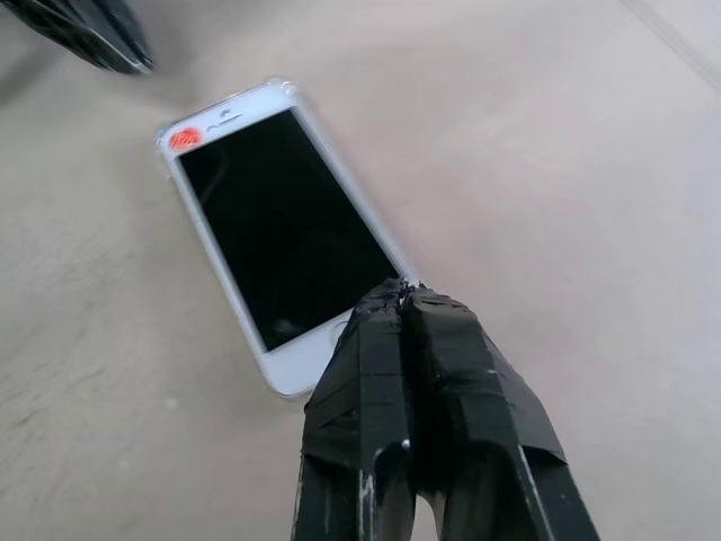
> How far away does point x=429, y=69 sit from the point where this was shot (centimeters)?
16.8 centimeters.
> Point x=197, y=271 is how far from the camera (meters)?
0.149 meters.
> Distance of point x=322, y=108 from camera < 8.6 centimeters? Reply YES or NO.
NO.
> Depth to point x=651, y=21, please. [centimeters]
17.5 centimeters.
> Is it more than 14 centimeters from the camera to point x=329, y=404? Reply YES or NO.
NO.
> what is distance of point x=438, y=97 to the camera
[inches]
6.4 inches.
